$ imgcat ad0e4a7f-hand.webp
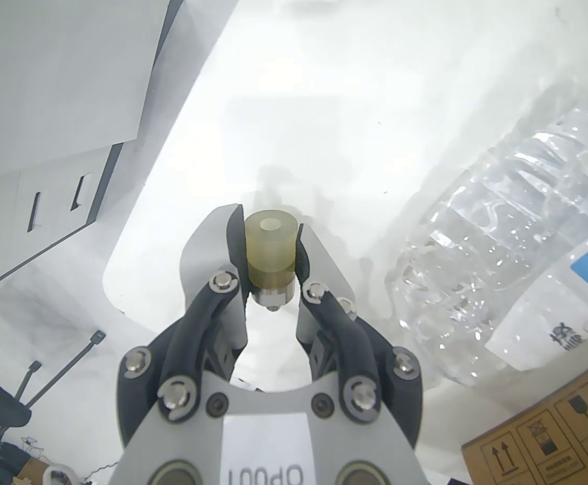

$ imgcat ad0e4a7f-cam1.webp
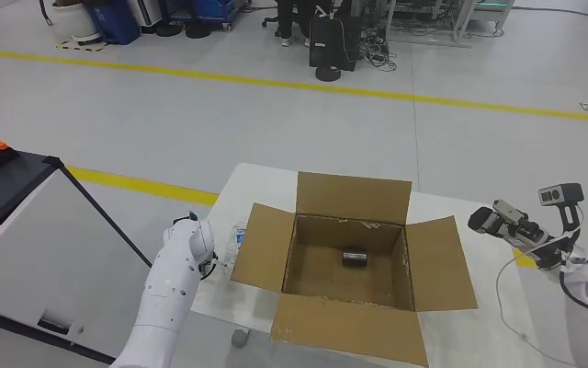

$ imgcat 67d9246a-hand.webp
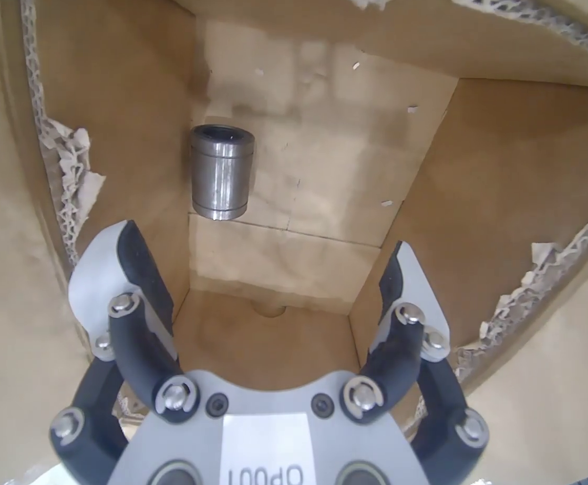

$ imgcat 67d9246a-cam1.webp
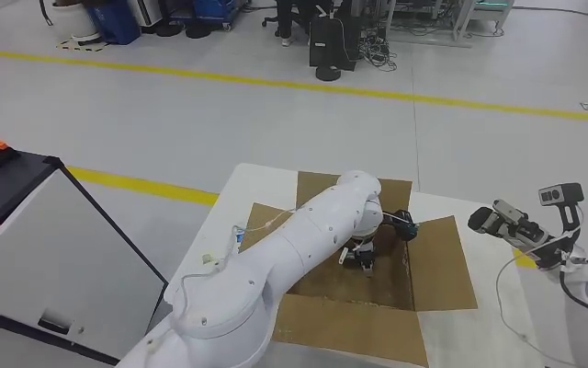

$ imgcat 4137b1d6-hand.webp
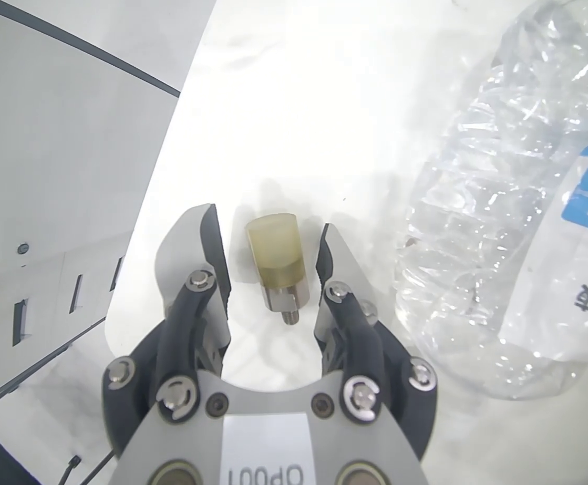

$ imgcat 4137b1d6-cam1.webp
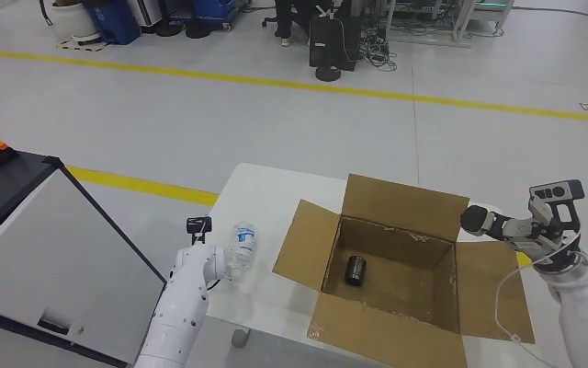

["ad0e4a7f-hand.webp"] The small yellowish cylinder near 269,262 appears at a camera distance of 116 mm.
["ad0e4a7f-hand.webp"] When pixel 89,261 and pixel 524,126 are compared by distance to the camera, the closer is pixel 524,126.
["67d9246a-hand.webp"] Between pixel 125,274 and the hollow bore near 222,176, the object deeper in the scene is the hollow bore near 222,176.
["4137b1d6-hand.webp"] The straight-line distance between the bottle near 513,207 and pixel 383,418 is 79 mm.
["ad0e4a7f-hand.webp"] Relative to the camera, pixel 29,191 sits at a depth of 465 mm.
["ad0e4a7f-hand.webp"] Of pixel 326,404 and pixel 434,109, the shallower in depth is pixel 326,404.
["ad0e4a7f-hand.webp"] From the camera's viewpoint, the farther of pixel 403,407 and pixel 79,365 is pixel 79,365.
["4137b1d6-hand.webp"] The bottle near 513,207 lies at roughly 85 mm from the camera.
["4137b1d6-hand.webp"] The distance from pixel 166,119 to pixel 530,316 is 726 mm.
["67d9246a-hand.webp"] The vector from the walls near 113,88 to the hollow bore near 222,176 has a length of 96 mm.
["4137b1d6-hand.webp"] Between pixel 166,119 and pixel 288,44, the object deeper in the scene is pixel 166,119.
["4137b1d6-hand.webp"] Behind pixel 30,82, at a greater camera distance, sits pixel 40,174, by 60 mm.
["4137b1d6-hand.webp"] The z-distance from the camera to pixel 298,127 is 126 mm.
